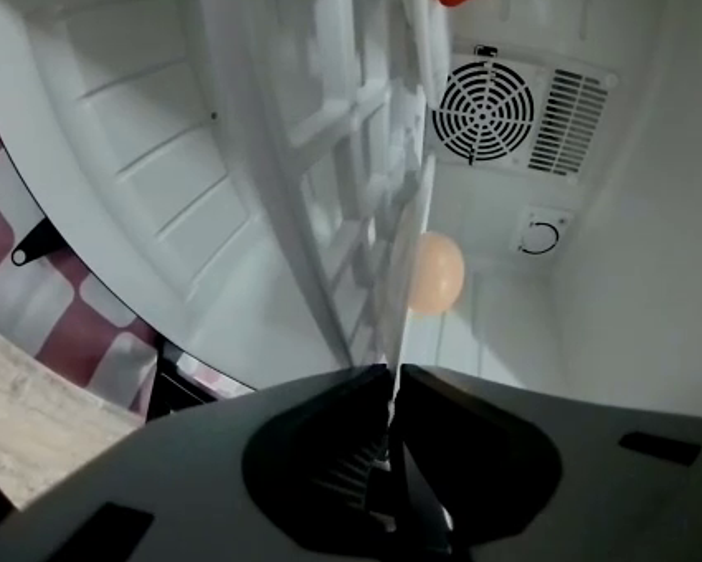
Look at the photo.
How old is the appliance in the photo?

The photo can't show its age.

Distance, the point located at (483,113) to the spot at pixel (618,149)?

approx. 12.6 centimeters

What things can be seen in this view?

There is a black gripper, a white compartment with an open door, a pale rounded object, a round grille, slatted vents, and a red and white checked surface.

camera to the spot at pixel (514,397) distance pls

approx. 6.8 centimeters

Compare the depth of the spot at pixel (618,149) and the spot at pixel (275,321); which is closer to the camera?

the spot at pixel (618,149)

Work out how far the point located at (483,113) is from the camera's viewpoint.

approx. 14.3 centimeters

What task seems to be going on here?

The gripper seems to be reaching into a small fridge-like compartment, perhaps to handle an item or move a shelf or door.

